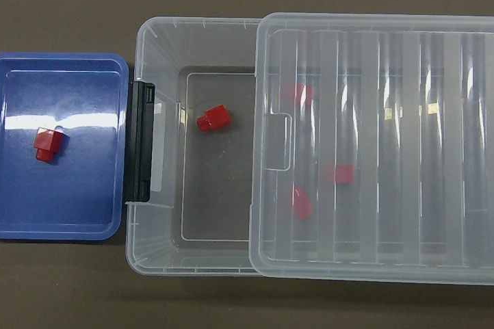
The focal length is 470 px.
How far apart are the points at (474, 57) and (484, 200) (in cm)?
21.1
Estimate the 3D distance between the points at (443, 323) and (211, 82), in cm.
60.0
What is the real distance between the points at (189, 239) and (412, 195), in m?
0.400
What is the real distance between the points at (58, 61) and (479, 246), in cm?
76.9
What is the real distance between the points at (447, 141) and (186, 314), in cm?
52.7
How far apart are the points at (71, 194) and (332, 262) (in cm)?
48.8
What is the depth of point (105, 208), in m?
0.838
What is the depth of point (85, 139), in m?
0.851
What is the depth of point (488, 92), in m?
0.693
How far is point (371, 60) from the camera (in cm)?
69.5
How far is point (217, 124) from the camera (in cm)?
83.4
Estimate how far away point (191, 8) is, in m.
0.887
